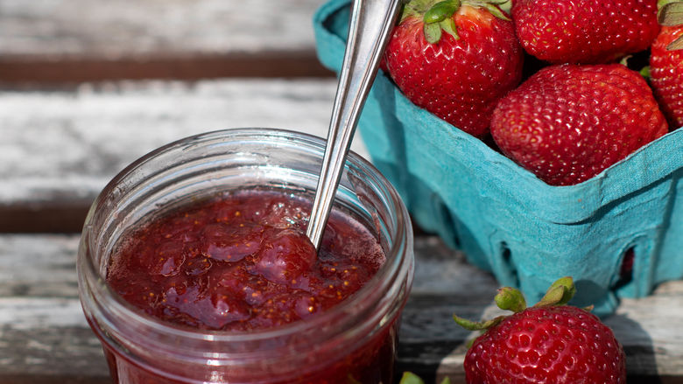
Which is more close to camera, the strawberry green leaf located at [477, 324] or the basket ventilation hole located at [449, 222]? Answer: the strawberry green leaf
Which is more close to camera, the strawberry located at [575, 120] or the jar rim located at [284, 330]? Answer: the jar rim
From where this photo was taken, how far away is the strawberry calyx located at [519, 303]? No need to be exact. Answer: 266 mm
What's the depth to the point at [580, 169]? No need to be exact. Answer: 273 mm
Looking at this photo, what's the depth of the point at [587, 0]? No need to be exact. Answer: 280 mm
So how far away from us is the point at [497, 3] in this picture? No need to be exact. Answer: 289 mm
